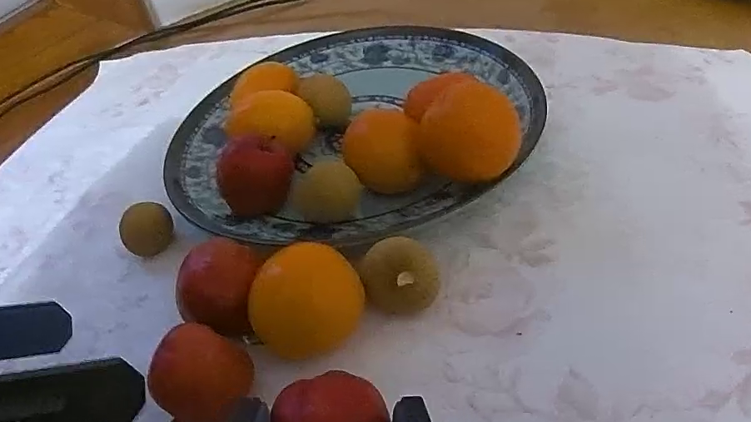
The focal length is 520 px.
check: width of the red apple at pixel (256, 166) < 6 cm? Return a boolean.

true

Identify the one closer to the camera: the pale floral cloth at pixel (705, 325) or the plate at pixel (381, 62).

the pale floral cloth

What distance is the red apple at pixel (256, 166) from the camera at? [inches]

7.5 in

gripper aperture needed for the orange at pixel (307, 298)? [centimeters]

3.5 cm

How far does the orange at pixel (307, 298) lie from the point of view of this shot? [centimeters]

14.7 cm

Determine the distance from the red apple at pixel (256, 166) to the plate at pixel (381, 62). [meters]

0.127 m

